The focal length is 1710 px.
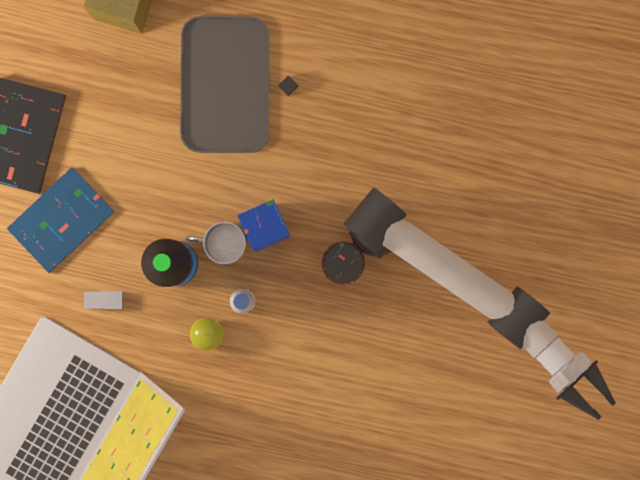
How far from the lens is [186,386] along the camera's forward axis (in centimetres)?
330.2

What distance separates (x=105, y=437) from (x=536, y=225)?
3.041 feet

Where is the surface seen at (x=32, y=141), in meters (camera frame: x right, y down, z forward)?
(-0.553, -0.190, 3.286)

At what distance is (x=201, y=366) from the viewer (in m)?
3.30

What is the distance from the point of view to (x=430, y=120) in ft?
10.87

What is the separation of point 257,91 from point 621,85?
707mm

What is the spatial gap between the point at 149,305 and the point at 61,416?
272mm

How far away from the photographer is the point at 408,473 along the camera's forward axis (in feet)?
10.83

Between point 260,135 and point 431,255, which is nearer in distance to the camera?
point 431,255

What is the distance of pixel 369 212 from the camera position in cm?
296.1

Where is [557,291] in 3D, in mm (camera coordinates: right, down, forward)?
(460, 100, 3310)

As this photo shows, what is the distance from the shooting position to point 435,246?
2.99 meters

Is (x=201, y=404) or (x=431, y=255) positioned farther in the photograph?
(x=201, y=404)

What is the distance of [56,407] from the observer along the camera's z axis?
328.6 centimetres

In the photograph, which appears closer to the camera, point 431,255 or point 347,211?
point 431,255

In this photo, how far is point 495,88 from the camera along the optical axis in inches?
130.56

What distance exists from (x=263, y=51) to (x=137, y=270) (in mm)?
490
